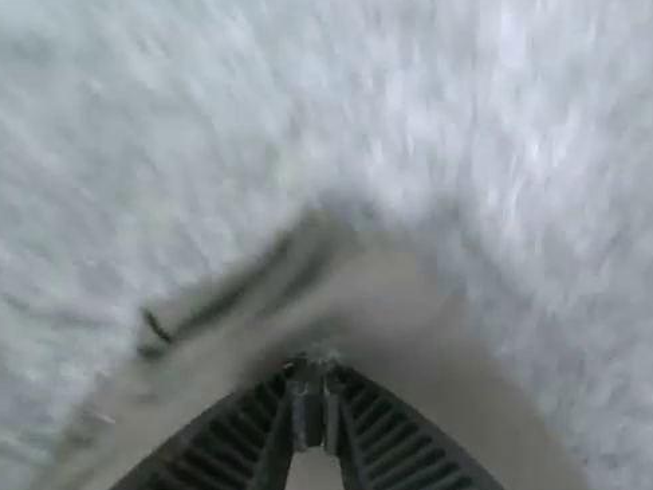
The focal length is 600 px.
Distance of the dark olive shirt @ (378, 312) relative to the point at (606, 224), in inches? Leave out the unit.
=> 2.4
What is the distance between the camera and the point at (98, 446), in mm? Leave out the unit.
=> 155
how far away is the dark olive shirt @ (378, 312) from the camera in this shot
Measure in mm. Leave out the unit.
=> 144
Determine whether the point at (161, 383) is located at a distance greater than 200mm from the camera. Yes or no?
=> No
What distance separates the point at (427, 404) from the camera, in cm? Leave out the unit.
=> 14.7
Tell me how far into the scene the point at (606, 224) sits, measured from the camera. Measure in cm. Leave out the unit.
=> 14.5
